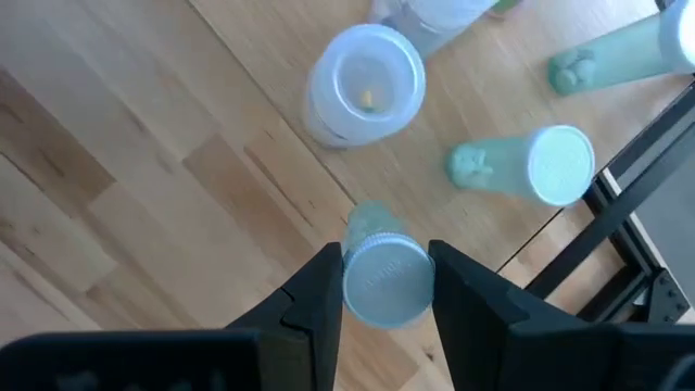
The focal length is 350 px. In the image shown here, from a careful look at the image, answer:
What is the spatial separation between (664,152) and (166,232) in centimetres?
31.9

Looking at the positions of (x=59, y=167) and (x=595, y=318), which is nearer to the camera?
(x=59, y=167)

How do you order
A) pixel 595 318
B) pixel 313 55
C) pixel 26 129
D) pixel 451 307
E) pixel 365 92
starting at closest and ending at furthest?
pixel 451 307, pixel 365 92, pixel 313 55, pixel 26 129, pixel 595 318

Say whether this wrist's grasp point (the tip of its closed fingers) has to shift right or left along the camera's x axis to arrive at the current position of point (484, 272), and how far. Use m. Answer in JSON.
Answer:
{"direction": "right", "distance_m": 0.020}

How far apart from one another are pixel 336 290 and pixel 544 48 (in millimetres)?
168

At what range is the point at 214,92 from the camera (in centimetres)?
27.7

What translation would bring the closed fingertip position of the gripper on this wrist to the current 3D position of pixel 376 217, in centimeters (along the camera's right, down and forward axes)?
(-0.3, -1.1, 1.9)

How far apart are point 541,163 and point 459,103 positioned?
0.067 m

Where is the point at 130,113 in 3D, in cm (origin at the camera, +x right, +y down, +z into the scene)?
(-17.0, -6.3, 26.5)

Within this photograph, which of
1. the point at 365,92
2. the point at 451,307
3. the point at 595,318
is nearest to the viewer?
the point at 451,307

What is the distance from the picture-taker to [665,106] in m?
0.197

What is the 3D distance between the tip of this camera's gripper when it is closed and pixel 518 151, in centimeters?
5.6

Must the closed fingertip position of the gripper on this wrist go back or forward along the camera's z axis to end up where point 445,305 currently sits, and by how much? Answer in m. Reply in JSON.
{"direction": "back", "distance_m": 0.024}

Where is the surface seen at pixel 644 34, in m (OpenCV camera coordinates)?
(0.109, -0.061, 0.131)

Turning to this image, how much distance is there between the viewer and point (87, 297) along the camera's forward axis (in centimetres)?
27.0

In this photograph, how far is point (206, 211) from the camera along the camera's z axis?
285 millimetres

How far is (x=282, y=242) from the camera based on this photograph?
11.86 inches

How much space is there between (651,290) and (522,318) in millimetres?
429

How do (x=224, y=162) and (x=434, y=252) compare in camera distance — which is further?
(x=224, y=162)

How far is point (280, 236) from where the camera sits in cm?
30.0

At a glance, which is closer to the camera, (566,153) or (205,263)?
(566,153)

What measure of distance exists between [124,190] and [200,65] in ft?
0.372

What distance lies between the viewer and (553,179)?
0.113m

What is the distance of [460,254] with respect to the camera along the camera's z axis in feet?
0.306

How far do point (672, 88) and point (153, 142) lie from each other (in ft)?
1.129

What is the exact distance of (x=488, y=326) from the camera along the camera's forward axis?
0.214 feet

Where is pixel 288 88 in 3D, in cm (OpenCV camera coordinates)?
(-2.8, -4.7, 15.1)
